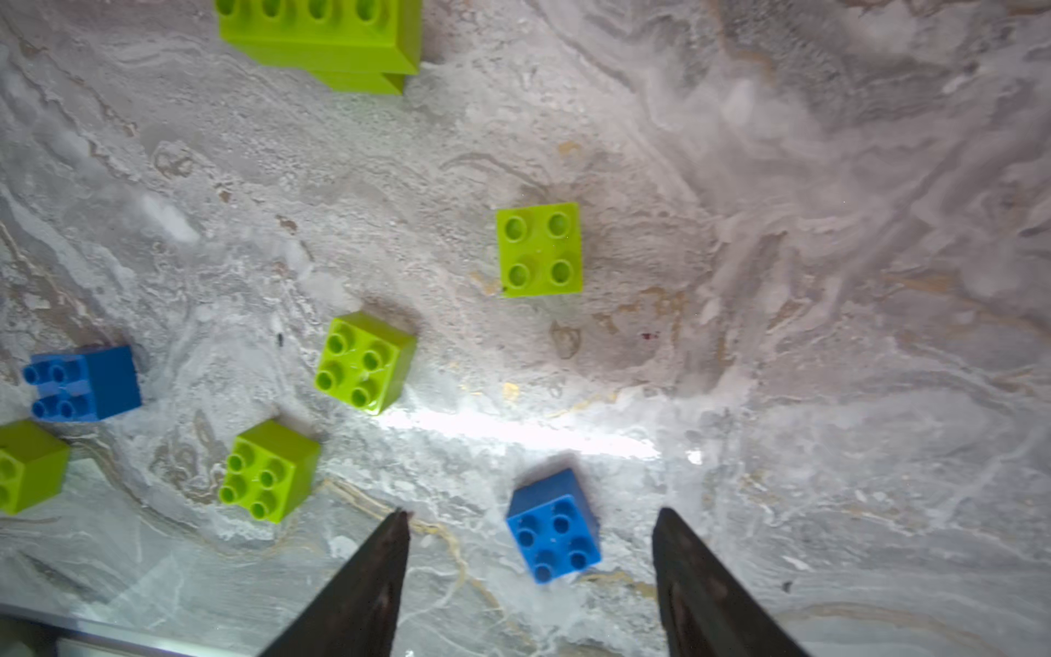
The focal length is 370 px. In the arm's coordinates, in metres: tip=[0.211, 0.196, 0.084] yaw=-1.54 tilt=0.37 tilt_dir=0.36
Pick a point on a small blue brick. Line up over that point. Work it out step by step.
Small blue brick: pixel (553, 526)
Where the gripper would land: (549, 419)
Offset right in the picture: about 0.003 m
Offset up in the picture: about -0.035 m
Picture right, in the arm's axes = (cos(yaw), sin(yaw)) = (cos(-1.54), sin(-1.54)) = (0.031, -1.000)
Picture up, in the arm's axes = (-sin(yaw), cos(yaw)) = (1.000, 0.031)
Move = offset right * picture right + offset up * picture up = 0.003 * (0.031, -1.000) + (-0.035) * (1.000, 0.031) = (-0.035, -0.004) m
Goal = tip + move = (0.211, 0.196) + (-0.035, -0.004) = (0.176, 0.192) m
Length of the move = sqrt((-0.035)^2 + (-0.004)^2) = 0.035 m
Lined up to begin with (within 0.02 m)? 0.035 >= 0.02, so no
